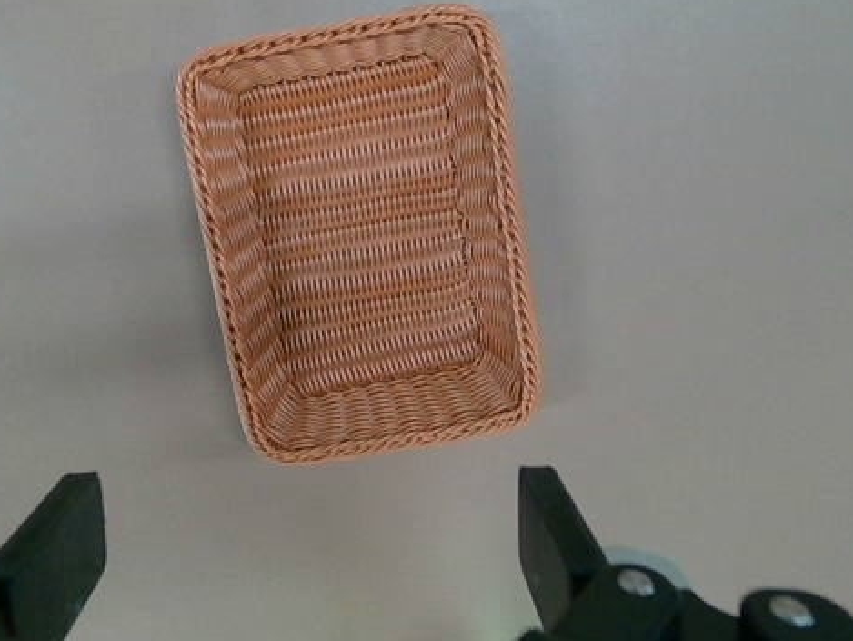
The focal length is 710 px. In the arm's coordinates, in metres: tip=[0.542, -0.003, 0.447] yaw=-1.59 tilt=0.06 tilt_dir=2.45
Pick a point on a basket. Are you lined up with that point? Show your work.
Basket: pixel (355, 232)
Spot straight below the gripper: (361, 208)
Error right in the image ≈ -0.006 m
Error up in the image ≈ -0.020 m
Image right, in the arm's axes = (cos(yaw), sin(yaw)) = (cos(-1.59), sin(-1.59)) = (-0.019, -1.000)
Image up, in the arm's axes = (-sin(yaw), cos(yaw)) = (1.000, -0.019)
Move = error right · image right + error up · image up = -0.006 · (-0.019, -1.000) + (-0.020) · (1.000, -0.019) = (-0.020, 0.006) m
Goal = tip + move = (0.542, -0.003) + (-0.020, 0.006) = (0.522, 0.003) m
Length of the move = √((-0.020)² + 0.006²) = 0.021 m
Lined up (within 0.02 m)? 0.021 ≥ 0.02, so no
